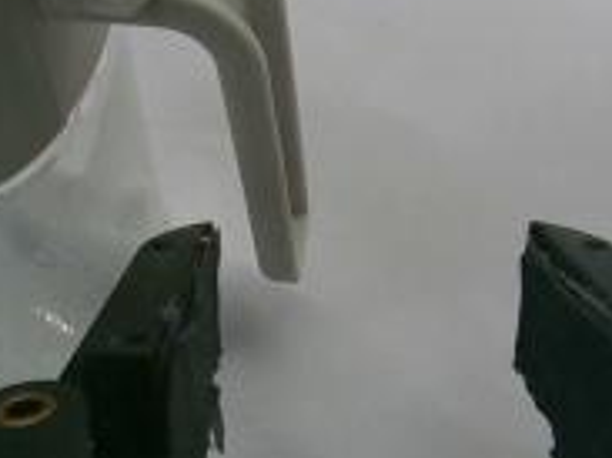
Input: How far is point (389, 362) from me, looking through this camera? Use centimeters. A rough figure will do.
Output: 17 centimeters
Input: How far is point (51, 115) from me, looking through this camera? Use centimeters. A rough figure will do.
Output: 11 centimeters
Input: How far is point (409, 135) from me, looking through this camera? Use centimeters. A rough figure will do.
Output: 22 centimeters
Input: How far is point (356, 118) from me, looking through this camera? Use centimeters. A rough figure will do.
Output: 22 centimeters
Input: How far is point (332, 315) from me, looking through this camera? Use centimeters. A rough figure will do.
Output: 18 centimeters
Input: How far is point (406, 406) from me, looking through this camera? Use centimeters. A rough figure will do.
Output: 16 centimeters
